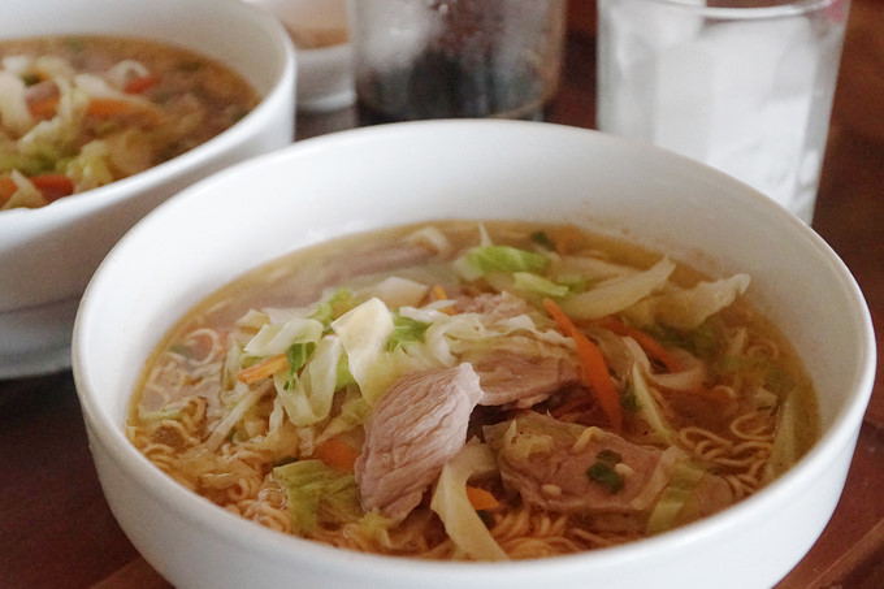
> dist the bowl rim @ (469, 570) to the carrot slice @ (592, 367)?
a) 10.6 cm b) 16.5 cm c) 25.5 cm
a
> dist the pork slice @ (571, 462) to the shredded cabbage @ (460, 505)?
a) 3.0 cm b) 5.4 cm
a
> how long is the bowl rim @ (469, 570)
a) 15.2 cm b) 9.5 cm
a
> Tell me the distance from the viewpoint to the pork slice @ (571, 462).
a) 64.3 cm b) 34.6 cm c) 119.2 cm d) 18.7 cm
b
> Teleop here, how wide is the carrot slice @ (592, 367) so I can set the jaws?
0.6 cm
> Could you estimate how far the carrot slice @ (592, 367) is from the camera?
a) 21.9 cm b) 12.7 cm c) 7.4 cm d) 37.6 cm
d
> Check which of the shredded cabbage @ (460, 505) and the bowl rim @ (469, 570) is farther from the camera.
a) the shredded cabbage b) the bowl rim
a
